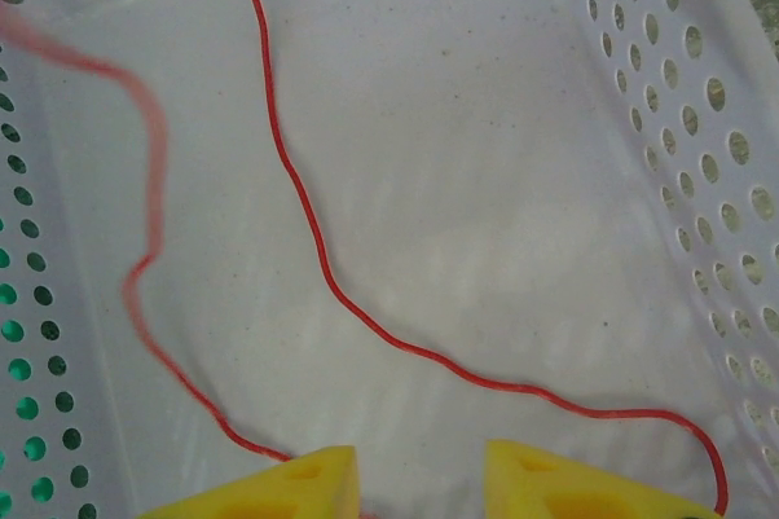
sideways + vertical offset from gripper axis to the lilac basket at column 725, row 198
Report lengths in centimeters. Right: 8.2 centimeters / up: 3.3 centimeters.
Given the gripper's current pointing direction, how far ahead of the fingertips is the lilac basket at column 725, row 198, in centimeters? 6.1 centimeters.
